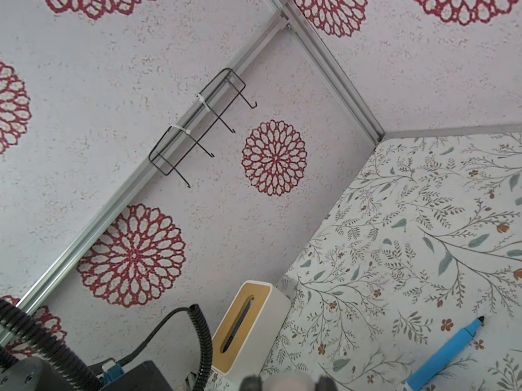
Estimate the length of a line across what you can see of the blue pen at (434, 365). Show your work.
True size ~ 11.9 cm
Edge pixels: (407, 390), (483, 321)
Size in pixels = sqrt((483 - 407)**2 + (390 - 321)**2) = 103 px
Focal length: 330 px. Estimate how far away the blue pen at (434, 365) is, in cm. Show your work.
Distance = focal length * true size / size in pixels = 330 * 11.9 / 103 = 38.1 cm
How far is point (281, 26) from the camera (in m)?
0.734
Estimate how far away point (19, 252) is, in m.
0.609
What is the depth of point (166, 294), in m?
0.734
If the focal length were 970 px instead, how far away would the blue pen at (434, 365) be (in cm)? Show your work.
Distance = focal length * true size / size in pixels = 970 * 11.9 / 103 = 112.1 cm
